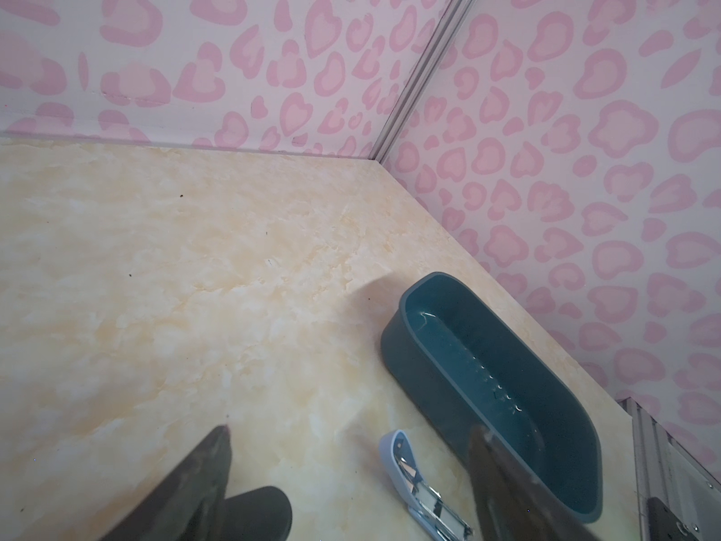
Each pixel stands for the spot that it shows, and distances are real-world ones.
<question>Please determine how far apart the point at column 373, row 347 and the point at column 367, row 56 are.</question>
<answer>51.6 centimetres</answer>
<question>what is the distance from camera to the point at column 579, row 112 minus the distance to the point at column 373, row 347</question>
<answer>21.9 centimetres</answer>
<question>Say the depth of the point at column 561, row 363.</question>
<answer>55.6 centimetres</answer>
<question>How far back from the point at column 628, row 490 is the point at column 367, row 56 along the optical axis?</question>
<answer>15.7 centimetres</answer>
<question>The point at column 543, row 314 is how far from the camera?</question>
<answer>67.3 centimetres</answer>
